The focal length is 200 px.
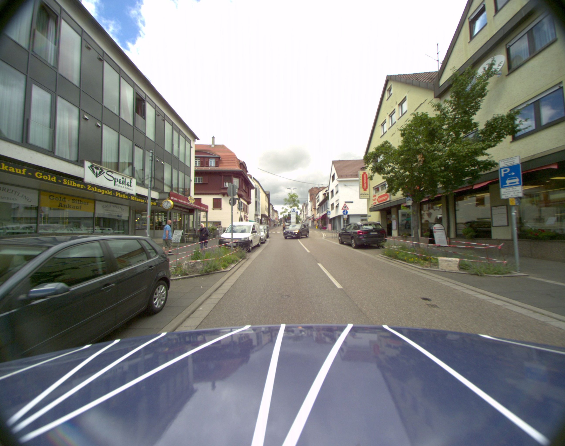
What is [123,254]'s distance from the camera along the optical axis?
333 cm

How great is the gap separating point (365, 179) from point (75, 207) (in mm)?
22468

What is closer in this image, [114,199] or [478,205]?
[114,199]

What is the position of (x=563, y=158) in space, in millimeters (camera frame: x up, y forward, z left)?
(1908, 5661, -7995)

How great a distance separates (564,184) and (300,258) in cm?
1105

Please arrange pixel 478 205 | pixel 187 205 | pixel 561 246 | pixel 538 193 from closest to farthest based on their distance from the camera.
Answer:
pixel 561 246 < pixel 538 193 < pixel 478 205 < pixel 187 205

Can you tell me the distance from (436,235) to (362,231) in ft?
12.7

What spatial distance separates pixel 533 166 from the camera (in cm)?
636

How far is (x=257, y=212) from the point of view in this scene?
151 ft

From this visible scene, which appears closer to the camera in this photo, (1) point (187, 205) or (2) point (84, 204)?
(2) point (84, 204)

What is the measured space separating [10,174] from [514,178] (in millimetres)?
15060

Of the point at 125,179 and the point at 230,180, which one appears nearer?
the point at 125,179

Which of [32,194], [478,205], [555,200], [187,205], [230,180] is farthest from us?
[230,180]

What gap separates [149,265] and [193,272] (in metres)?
2.67

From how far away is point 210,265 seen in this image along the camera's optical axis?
6.70m

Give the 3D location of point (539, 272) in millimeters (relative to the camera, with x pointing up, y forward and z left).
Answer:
(-1474, 6220, -8031)

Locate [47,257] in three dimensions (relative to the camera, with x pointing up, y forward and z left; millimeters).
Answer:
(-351, 2132, 2541)

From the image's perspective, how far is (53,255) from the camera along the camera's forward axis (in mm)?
2188

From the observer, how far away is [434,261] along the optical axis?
7.61 meters

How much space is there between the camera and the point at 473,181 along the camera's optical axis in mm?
7124

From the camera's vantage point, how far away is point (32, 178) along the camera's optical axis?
662 centimetres

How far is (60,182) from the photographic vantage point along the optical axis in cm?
745

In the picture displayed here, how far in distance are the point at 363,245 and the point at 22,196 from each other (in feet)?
50.0
